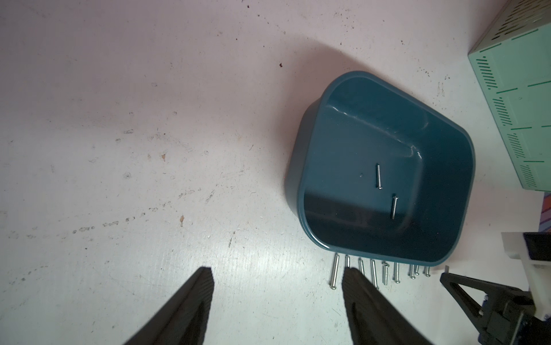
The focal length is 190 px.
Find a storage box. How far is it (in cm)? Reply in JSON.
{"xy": [432, 194], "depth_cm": 28.7}
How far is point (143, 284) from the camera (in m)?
0.191
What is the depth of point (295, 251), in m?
0.245
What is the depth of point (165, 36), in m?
0.184
